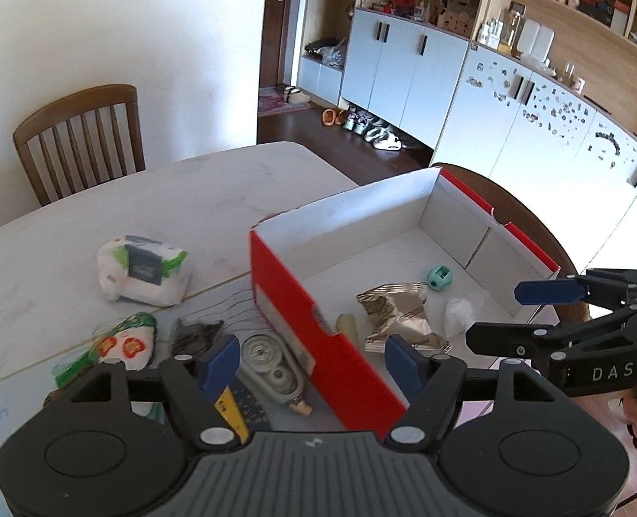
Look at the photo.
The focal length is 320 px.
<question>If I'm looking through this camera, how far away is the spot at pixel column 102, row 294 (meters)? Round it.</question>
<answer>about 0.32 m</answer>
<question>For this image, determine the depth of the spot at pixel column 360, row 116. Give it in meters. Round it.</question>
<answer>about 2.39 m</answer>
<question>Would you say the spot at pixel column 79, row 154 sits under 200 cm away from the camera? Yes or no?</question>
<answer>yes</answer>
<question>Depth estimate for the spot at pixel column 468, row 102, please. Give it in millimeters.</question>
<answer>about 1629 mm</answer>
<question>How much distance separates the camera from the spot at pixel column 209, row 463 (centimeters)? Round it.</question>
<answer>about 5 cm</answer>
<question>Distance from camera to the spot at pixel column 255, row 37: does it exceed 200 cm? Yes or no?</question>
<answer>no</answer>
